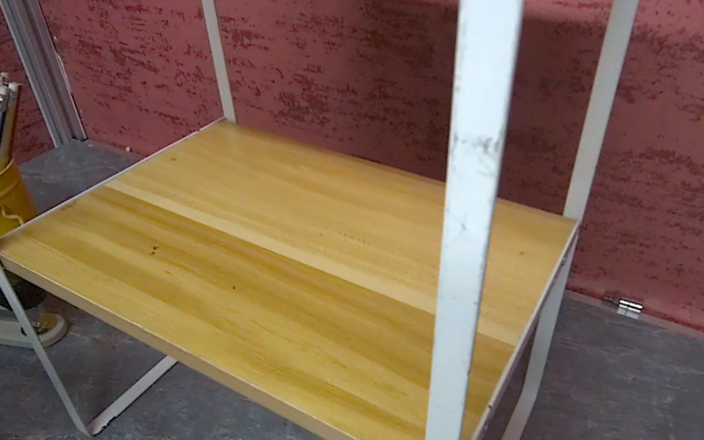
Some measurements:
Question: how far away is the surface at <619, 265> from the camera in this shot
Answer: 0.508 m

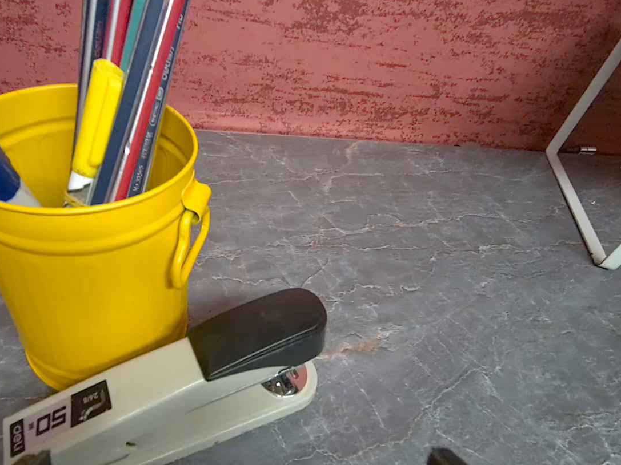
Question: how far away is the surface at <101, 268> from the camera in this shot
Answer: 0.130 m

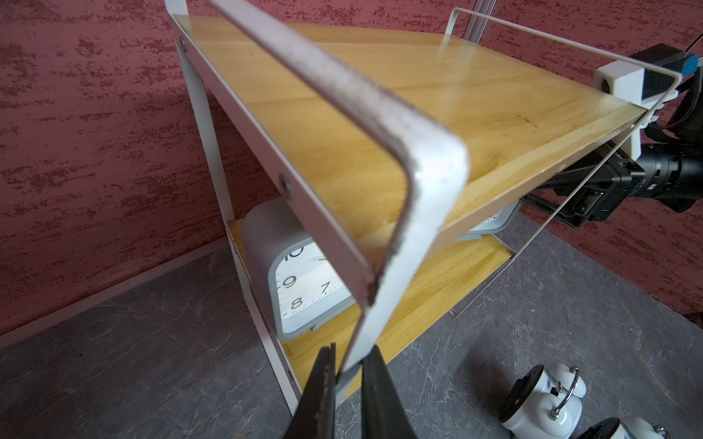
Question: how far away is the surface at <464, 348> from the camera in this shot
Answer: 0.388 m

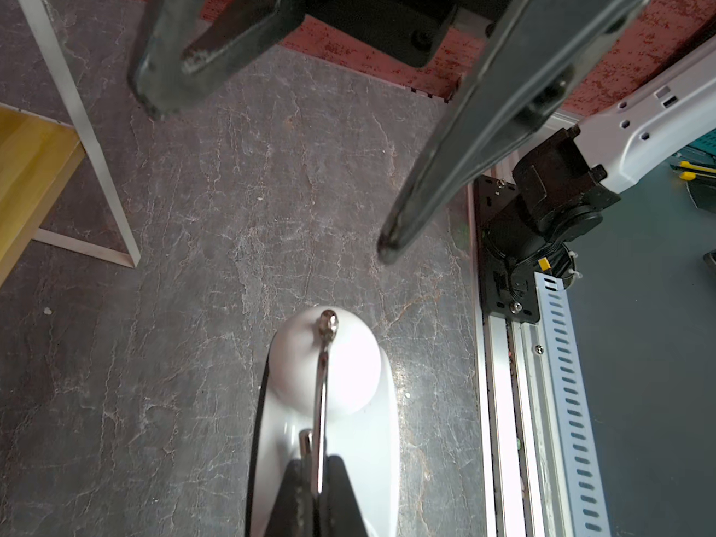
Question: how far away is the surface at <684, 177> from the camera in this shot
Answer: 0.711 m

